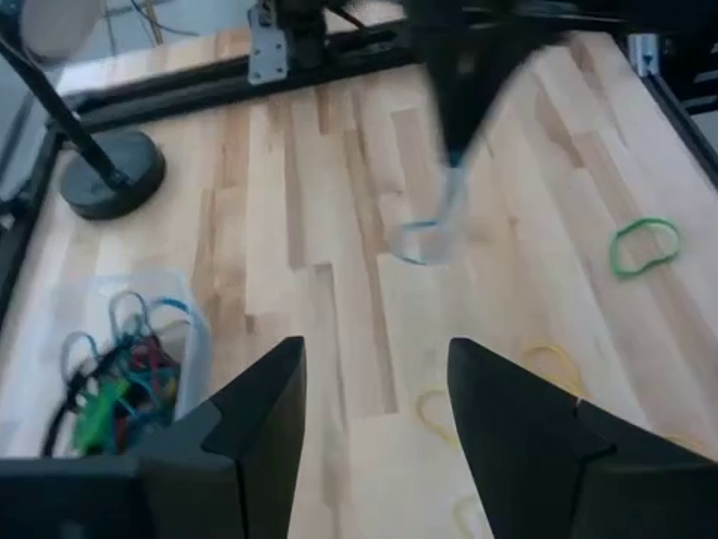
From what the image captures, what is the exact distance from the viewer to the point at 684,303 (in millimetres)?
403

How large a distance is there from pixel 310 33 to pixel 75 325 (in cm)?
43.9

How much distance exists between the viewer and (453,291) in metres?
0.441

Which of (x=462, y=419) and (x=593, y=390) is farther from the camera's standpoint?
(x=593, y=390)

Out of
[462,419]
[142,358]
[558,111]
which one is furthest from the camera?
[558,111]

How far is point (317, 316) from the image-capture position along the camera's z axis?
44.7 cm

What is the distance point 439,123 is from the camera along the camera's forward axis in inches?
10.09

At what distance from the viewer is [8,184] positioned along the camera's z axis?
1950mm

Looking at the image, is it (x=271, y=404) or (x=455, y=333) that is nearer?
(x=271, y=404)

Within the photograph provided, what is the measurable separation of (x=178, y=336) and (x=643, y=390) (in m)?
0.394

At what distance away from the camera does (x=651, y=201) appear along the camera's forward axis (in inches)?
18.11

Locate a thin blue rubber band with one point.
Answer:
[428,241]

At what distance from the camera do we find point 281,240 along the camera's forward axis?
1.645 feet

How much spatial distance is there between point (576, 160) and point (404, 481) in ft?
1.158

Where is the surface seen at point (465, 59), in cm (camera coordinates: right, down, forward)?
(5.1, -10.1, 23.5)

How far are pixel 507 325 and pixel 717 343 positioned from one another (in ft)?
0.504

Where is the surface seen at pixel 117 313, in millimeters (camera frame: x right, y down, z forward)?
(-249, 45, 484)

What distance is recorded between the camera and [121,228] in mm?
546
